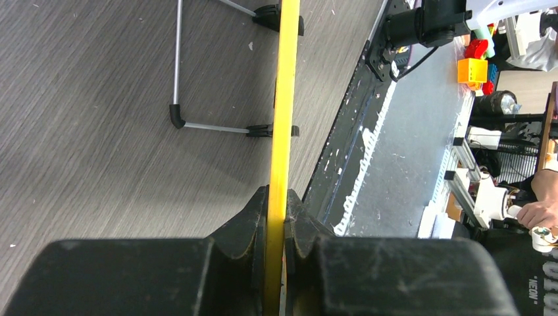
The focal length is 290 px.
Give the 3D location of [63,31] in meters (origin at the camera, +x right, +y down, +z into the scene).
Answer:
(-0.180, -0.107, 0.235)

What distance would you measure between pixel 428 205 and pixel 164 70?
732 millimetres

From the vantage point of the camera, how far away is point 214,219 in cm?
34.2

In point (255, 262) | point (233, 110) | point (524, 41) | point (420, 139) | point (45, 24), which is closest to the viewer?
point (255, 262)

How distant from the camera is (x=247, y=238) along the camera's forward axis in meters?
0.082

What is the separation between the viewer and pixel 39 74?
0.746ft

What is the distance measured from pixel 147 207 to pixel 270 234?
23.2 cm

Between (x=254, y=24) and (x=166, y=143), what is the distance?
189 millimetres

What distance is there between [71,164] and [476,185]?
118.0 cm

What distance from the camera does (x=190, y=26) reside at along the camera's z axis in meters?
0.306

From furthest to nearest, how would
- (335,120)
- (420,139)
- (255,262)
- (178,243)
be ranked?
(420,139)
(335,120)
(255,262)
(178,243)

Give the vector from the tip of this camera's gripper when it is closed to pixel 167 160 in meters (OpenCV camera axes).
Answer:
(-0.115, -0.017, 0.151)

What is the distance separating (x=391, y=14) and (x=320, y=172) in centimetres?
35.8

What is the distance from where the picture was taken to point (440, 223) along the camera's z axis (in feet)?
2.482

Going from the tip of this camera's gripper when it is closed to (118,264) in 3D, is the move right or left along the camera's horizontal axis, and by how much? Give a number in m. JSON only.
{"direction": "left", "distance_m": 0.016}

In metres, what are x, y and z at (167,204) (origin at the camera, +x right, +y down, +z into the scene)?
(-0.119, 0.048, 0.304)

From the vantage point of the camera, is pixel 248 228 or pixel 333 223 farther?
pixel 333 223

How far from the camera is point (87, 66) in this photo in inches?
9.76

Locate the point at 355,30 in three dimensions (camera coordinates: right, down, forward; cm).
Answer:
(13.6, -22.9, 50.3)

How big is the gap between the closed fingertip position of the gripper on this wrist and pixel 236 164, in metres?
0.215

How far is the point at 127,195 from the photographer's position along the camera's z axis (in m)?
0.277

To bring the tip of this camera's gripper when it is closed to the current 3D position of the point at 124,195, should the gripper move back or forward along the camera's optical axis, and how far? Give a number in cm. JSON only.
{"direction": "forward", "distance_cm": 12.6}

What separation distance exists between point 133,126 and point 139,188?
0.204ft

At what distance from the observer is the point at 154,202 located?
29.5 centimetres

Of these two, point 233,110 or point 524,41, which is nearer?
point 233,110

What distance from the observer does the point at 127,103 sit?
0.271m

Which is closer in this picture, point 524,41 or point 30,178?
point 30,178
